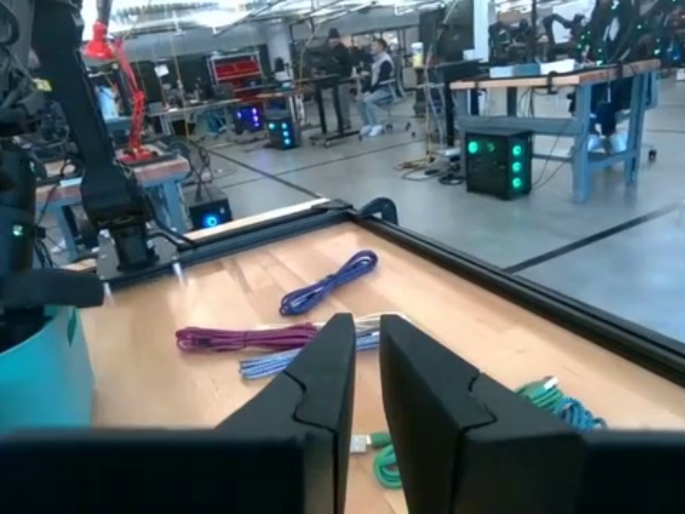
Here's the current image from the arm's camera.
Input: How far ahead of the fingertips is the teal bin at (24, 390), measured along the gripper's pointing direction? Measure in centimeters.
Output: Still 15.8 centimeters.
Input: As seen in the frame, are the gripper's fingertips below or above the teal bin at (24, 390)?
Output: In the frame, the gripper's fingertips are above the teal bin at (24, 390).
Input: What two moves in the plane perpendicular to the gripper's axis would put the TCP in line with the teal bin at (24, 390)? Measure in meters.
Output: Shift 0.211 meters to the left and 0.137 meters down.
